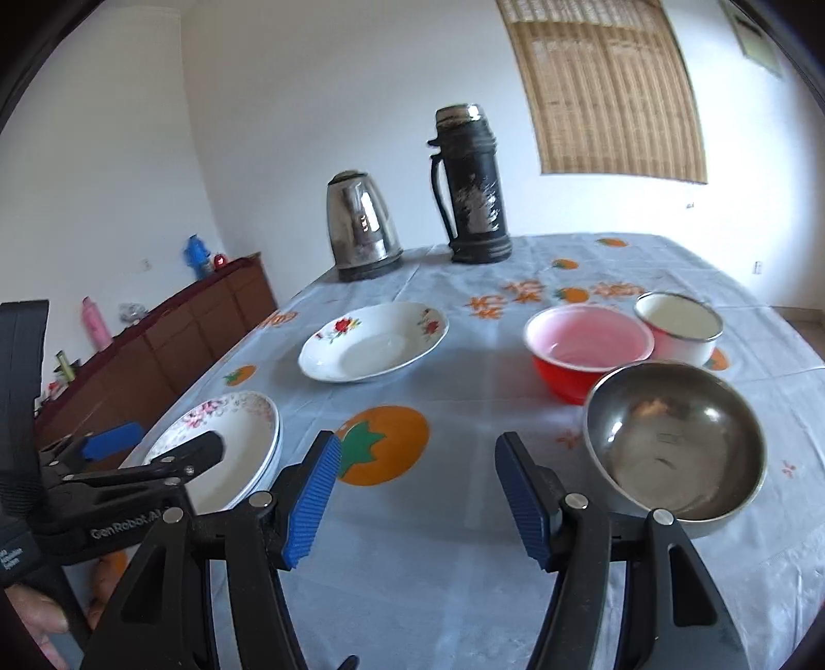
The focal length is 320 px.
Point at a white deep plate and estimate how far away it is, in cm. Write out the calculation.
Position in the image: (367, 342)
Opposite edges: (299, 364), (446, 317)
Span in pixels = √((446 - 299)² + (364 - 317)²) = 154 px
Physical span ≈ 17.9 cm
Depth = focal length · physical span / span in pixels = 320 · 17.9 / 154 = 37.2 cm
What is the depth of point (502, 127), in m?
1.413
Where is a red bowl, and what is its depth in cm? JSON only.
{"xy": [574, 342], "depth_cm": 28.8}
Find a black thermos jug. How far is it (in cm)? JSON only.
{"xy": [465, 140], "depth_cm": 48.5}
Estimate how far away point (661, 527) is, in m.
0.055
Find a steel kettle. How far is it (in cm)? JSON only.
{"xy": [365, 245], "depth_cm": 66.1}
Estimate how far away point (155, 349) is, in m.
1.445
